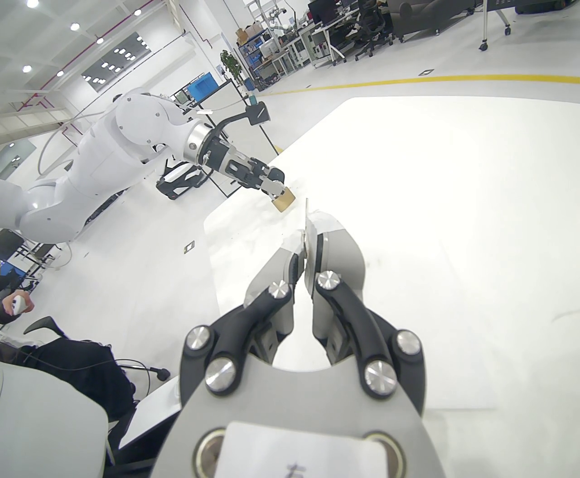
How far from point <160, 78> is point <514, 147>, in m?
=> 7.04m
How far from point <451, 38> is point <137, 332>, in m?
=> 4.88m
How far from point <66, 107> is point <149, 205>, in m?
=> 3.82m
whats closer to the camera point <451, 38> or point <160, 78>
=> point <451, 38>
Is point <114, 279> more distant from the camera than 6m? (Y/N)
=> N
